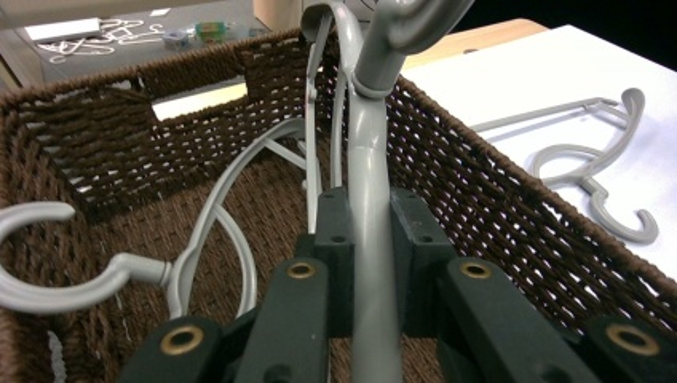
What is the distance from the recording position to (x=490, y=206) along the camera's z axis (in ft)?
0.779

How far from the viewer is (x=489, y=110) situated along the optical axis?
0.469 m

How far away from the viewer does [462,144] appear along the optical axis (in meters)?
0.237

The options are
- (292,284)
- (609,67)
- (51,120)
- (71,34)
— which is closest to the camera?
(292,284)

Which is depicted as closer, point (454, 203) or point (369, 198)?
point (369, 198)

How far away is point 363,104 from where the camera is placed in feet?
0.393

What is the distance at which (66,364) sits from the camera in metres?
0.166

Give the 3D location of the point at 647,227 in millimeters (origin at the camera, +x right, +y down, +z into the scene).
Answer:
(311, 36, 346)

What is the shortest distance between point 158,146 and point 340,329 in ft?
0.904

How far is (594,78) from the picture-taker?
55.2 cm

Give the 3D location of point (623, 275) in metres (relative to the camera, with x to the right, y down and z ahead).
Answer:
(0.147, 0.043, 0.178)

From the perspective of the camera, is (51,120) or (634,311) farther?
(51,120)

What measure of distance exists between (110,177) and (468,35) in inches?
25.38

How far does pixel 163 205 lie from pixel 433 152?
0.779ft

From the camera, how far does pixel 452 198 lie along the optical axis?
268 mm

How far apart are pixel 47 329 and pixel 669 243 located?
494 mm

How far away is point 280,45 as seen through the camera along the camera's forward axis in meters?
0.308
